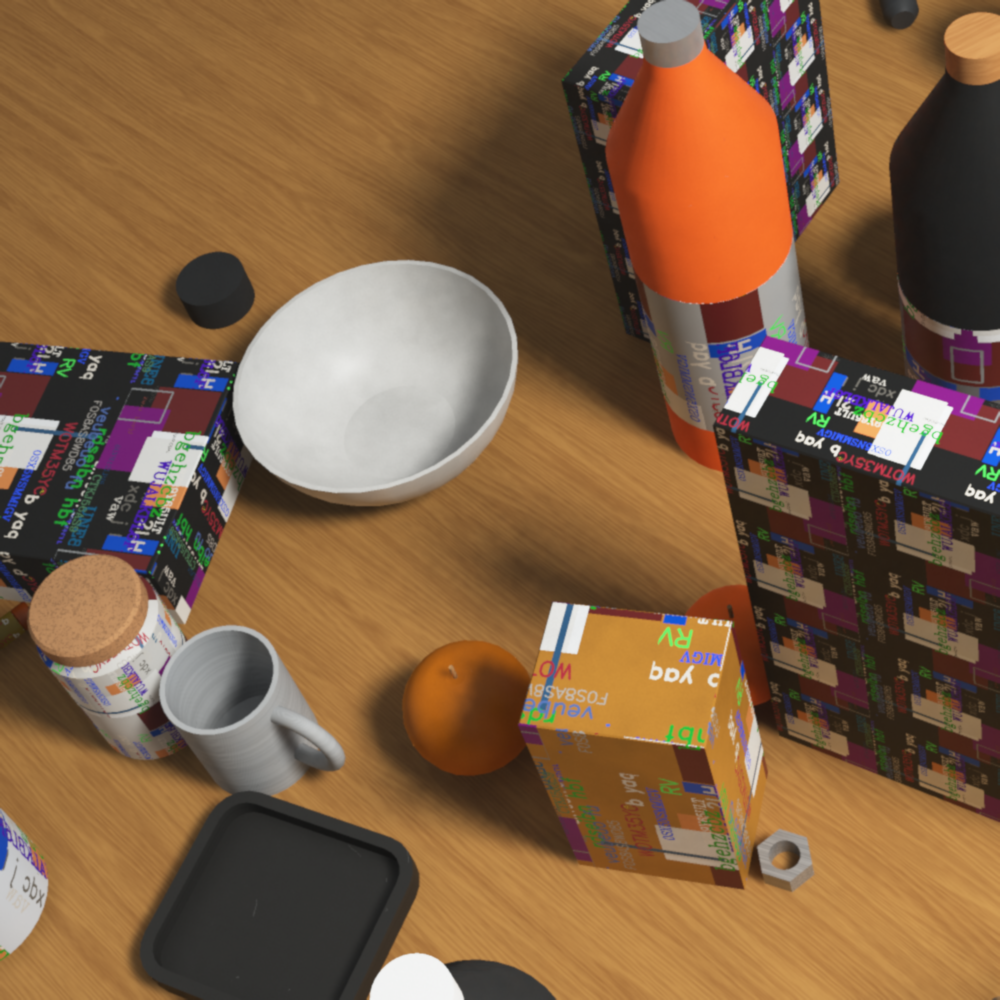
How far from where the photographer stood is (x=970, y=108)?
2.937 ft

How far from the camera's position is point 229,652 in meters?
1.09

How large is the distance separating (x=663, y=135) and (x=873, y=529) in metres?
0.24

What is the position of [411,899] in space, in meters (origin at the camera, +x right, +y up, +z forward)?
(-0.047, -0.212, 1.038)

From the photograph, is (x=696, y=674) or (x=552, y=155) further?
(x=552, y=155)

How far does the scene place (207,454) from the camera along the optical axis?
1183 millimetres

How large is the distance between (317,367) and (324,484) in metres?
0.09

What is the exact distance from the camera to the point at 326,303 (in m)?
1.24

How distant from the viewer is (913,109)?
1.29m

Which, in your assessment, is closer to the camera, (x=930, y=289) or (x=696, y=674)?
(x=696, y=674)

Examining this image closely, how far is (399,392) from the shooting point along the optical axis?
1.24m

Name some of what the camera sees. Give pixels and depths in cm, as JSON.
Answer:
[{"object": "cap", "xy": [215, 290], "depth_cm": 129.9}, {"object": "mug", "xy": [229, 692], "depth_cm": 112.1}]

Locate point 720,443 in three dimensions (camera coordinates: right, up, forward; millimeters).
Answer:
(94, 24, 835)

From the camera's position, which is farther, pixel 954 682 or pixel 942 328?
pixel 942 328

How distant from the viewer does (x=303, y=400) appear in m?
1.23

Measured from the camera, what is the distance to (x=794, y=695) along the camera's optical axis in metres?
1.00

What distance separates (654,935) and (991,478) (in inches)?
13.40

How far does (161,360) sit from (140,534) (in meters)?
0.13
